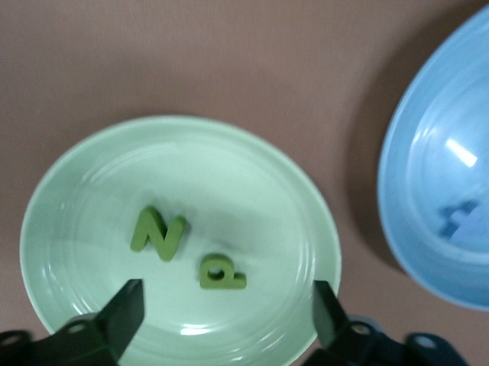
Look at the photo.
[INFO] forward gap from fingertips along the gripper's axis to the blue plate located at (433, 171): 32 millimeters.
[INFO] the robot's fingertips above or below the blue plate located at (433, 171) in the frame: Below.
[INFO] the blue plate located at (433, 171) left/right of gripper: Right.
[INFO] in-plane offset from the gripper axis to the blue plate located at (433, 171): Right: 131 millimeters, up: 69 millimeters.
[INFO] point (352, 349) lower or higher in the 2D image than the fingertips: Lower.
